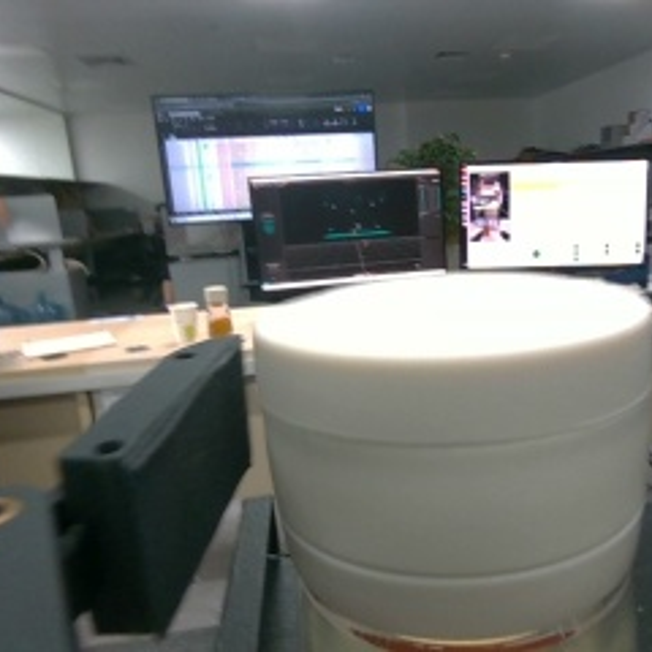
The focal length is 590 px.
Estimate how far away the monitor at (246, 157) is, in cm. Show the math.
Real span: about 129.9 cm
Endpoints: (162, 160), (374, 154)
Span in pixels = sqrt((374 - 162)^2 + (160 - 154)^2) = 212 px
Depth = focal length * real span / span in pixels = 590 * 129.9 / 212 = 361.5 cm
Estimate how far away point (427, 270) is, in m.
1.684
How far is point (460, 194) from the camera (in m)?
1.637
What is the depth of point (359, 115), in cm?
366.2
